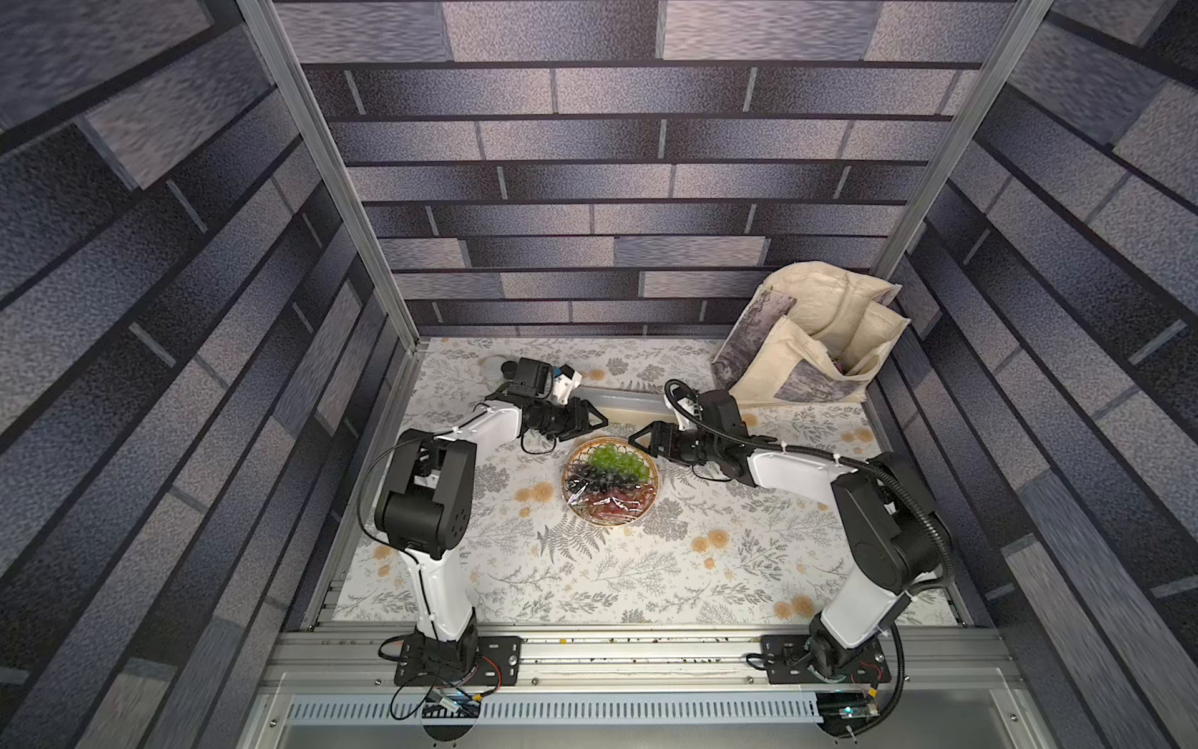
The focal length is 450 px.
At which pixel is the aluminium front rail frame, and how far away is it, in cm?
(958, 664), 89.8 cm
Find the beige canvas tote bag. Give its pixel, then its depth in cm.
(812, 333), 109.1 cm
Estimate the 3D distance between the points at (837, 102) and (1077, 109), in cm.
33.4
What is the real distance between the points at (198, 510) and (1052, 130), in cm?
135.0
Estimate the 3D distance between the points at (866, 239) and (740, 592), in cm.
83.2
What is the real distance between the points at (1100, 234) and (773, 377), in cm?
51.7
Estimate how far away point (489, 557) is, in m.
0.868
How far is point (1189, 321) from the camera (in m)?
0.524
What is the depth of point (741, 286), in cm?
115.2
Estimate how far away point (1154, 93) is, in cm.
55.0
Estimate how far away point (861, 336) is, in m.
0.976
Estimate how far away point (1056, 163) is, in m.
0.675
